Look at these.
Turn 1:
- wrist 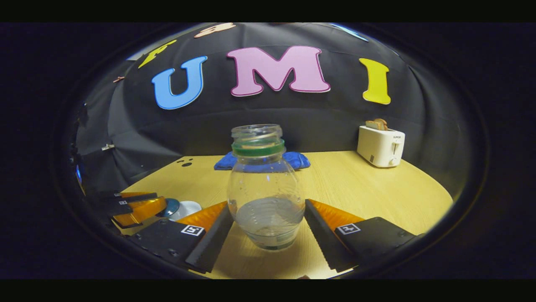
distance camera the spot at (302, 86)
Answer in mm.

Roughly 415 mm.

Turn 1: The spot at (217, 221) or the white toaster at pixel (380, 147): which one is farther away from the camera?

The white toaster at pixel (380, 147) is farther.

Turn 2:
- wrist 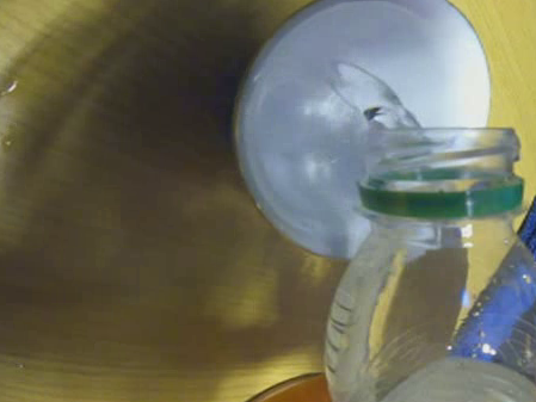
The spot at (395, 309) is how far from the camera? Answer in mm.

The camera is 81 mm from the spot at (395, 309).

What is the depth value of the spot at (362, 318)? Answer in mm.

Close to 86 mm.

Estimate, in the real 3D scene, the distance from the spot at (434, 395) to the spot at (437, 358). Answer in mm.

approx 11 mm

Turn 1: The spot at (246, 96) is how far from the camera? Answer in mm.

The camera is 457 mm from the spot at (246, 96).

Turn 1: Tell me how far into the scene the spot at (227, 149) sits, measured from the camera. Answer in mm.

Its depth is about 590 mm.

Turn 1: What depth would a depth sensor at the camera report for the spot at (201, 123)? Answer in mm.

528 mm, roughly.

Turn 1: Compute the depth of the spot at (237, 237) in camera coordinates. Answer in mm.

Around 195 mm.

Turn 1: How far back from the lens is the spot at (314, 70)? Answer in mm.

Approximately 374 mm.

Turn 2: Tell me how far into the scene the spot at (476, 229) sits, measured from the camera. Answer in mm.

75 mm or so.

